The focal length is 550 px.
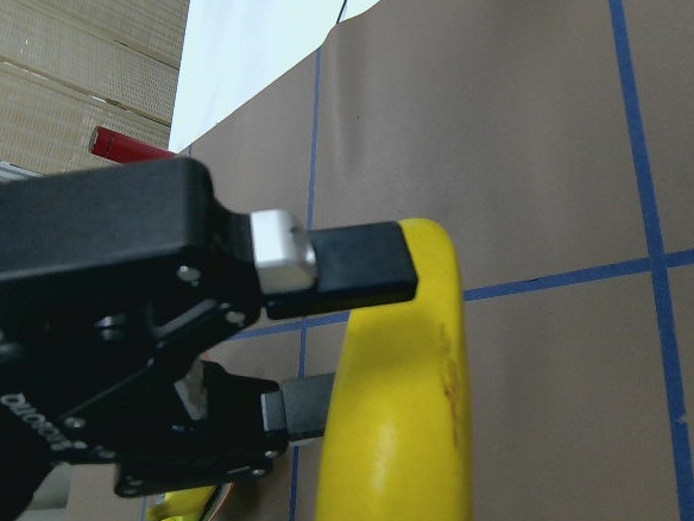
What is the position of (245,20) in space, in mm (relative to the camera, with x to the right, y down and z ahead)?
(-235, -554, 1259)

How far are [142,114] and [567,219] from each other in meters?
1.919

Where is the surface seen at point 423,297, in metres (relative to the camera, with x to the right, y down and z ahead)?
(0.022, 0.011, 0.157)

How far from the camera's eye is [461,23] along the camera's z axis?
574mm

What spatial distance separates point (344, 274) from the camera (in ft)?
0.442

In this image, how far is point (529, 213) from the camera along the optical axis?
465 mm

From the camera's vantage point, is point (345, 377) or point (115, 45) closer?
point (345, 377)

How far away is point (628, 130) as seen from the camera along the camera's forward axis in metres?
0.415

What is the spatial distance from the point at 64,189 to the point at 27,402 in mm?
58

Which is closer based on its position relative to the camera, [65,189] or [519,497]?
[65,189]

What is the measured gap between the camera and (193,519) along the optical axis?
0.655 metres

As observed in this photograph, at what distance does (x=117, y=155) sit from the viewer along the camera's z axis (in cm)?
120.1

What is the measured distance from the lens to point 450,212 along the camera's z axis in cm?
52.9

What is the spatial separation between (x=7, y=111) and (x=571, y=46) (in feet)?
5.960

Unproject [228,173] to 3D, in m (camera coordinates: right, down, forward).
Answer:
(-0.199, -0.147, 0.917)

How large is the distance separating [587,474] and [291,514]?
1.140 feet

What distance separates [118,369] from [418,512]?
3.08 inches

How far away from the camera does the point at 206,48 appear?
55.59 inches

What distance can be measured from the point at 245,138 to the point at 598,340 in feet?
2.162

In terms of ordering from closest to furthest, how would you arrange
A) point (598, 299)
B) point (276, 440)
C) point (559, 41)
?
point (276, 440) → point (598, 299) → point (559, 41)

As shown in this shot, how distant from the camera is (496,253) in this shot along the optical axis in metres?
0.481

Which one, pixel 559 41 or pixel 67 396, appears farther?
pixel 559 41

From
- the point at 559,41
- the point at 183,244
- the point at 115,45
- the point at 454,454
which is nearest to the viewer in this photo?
the point at 183,244
